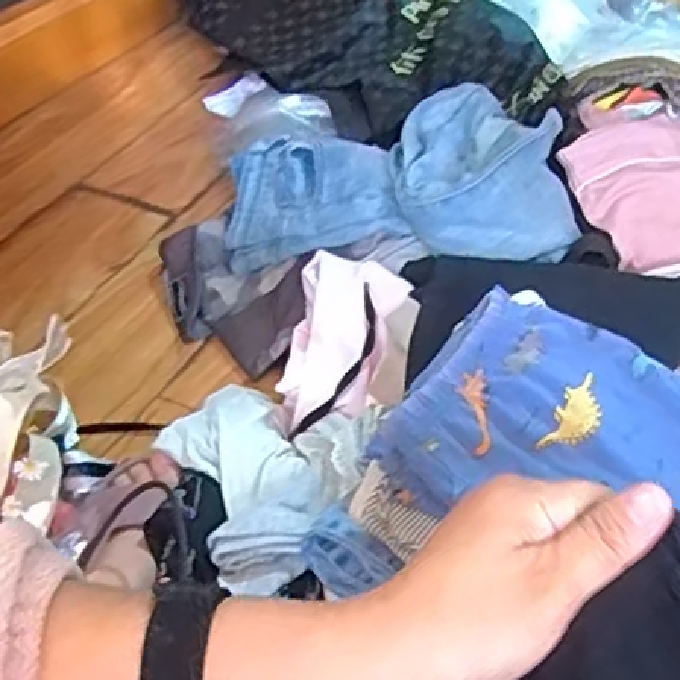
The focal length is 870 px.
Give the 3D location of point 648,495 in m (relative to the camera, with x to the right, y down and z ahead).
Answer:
(0.107, 0.054, 0.296)

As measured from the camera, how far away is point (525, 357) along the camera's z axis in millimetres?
559

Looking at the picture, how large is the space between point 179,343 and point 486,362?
0.469 m

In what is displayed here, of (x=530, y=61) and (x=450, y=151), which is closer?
(x=450, y=151)

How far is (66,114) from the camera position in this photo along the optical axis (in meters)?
1.257

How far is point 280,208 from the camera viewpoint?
3.212 feet

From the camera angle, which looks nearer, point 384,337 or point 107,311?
point 384,337

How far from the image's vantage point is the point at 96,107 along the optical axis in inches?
50.31

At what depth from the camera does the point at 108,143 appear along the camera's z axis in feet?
3.972

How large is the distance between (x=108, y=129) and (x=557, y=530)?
107.6 cm

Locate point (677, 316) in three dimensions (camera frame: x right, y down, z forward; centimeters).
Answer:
(29.7, -2.1, 75.0)

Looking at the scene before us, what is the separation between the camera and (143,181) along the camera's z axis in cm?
115.4

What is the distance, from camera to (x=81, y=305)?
3.190 ft

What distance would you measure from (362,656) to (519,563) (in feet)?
0.198

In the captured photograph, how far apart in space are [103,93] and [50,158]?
174 mm

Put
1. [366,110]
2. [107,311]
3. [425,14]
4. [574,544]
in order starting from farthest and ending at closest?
[425,14], [366,110], [107,311], [574,544]

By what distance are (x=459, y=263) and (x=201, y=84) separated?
67.8 cm

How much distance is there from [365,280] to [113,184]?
1.538ft

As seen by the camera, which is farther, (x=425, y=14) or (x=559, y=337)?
(x=425, y=14)

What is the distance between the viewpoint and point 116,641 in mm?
292

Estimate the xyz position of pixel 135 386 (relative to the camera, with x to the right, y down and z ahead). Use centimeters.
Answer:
(-20.5, 4.7, 90.0)

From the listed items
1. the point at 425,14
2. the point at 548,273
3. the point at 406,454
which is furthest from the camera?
the point at 425,14

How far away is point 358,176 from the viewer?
0.943 m
